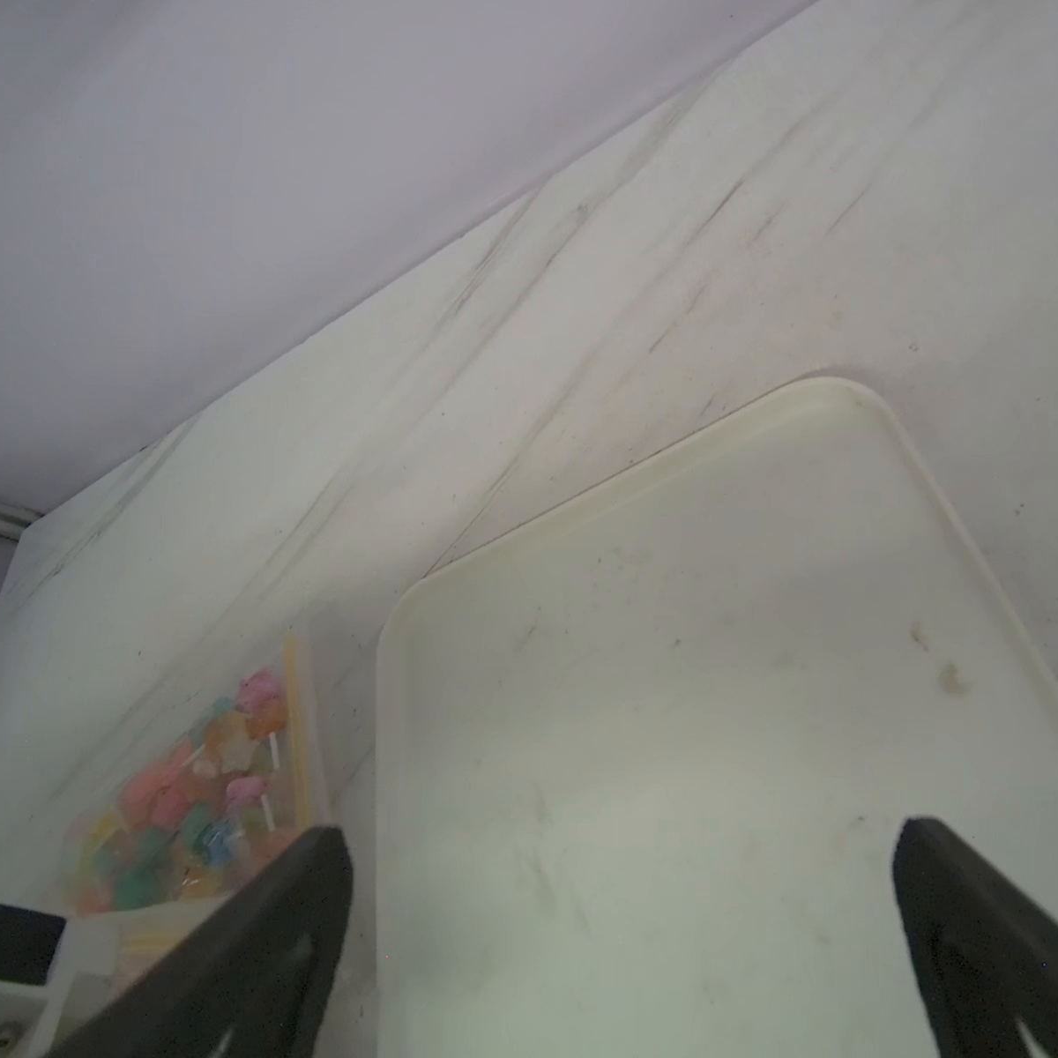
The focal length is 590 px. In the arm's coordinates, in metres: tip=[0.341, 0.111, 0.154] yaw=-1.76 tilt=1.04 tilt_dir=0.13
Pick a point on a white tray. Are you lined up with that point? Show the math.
White tray: pixel (727, 670)
Spot straight below the gripper: (804, 859)
Offset right in the picture ≈ -0.020 m
Offset up in the picture ≈ 0.062 m
Picture right, in the arm's axes = (cos(yaw), sin(yaw)) = (cos(-1.76), sin(-1.76)) = (-0.188, -0.982)
Picture up, in the arm's axes = (-sin(yaw), cos(yaw)) = (0.982, -0.188)
Move = offset right × picture right + offset up × picture up = -0.020 × (-0.188, -0.982) + 0.062 × (0.982, -0.188) = (0.065, 0.008) m
New position = tip + move = (0.341, 0.111) + (0.065, 0.008) = (0.406, 0.119) m
Length of the move = √(0.065² + 0.008²) = 0.065 m
Lined up (within 0.02 m)? 0.065 ≥ 0.02, so no
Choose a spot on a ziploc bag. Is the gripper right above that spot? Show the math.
Ziploc bag: pixel (210, 809)
Spot straight below the gripper: (804, 859)
Offset right in the picture ≈ -0.312 m
Offset up in the picture ≈ 0.022 m
Picture right, in the arm's axes = (cos(yaw), sin(yaw)) = (cos(-1.76), sin(-1.76)) = (-0.188, -0.982)
Picture up, in the arm's axes = (-sin(yaw), cos(yaw)) = (0.982, -0.188)
Move = offset right × picture right + offset up × picture up = -0.312 × (-0.188, -0.982) + 0.022 × (0.982, -0.188) = (0.080, 0.302) m
New position = tip + move = (0.341, 0.111) + (0.080, 0.302) = (0.421, 0.413) m
Length of the move = √(0.080² + 0.302²) = 0.312 m
Lined up (within 0.02 m)? 0.312 ≥ 0.02, so no
